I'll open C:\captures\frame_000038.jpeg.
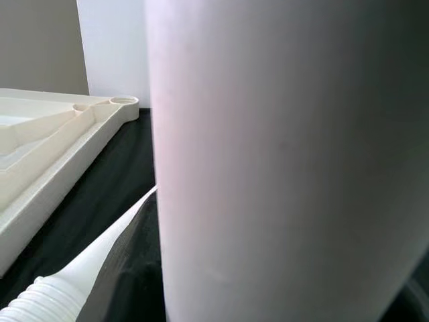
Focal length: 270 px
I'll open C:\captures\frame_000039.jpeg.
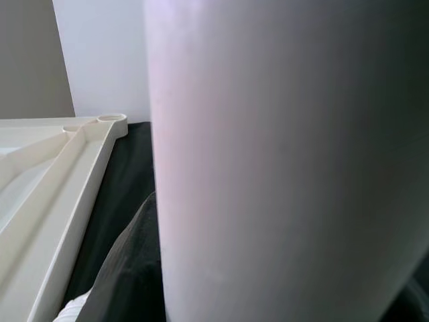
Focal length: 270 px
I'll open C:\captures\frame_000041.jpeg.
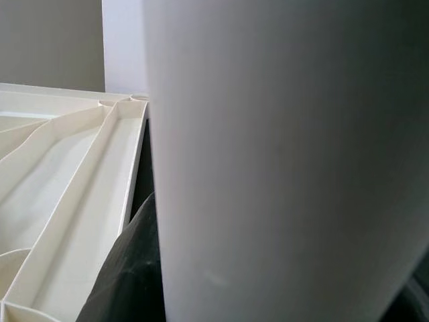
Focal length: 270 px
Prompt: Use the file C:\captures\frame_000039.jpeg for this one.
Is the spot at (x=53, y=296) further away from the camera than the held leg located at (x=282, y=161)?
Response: Yes.

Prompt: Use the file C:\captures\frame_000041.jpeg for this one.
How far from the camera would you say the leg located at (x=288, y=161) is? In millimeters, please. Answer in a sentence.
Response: It's about 50 mm away.

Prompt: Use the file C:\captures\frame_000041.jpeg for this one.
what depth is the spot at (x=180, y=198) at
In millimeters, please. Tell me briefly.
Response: 60 mm or so.

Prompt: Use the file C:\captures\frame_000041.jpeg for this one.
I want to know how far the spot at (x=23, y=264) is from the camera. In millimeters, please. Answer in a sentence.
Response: It's about 163 mm away.

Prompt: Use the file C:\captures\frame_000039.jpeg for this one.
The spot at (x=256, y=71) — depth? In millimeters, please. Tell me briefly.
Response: 44 mm from the camera.

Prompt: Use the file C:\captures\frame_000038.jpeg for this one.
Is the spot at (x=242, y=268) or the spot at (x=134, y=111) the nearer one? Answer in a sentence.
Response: The spot at (x=242, y=268) is closer to the camera.

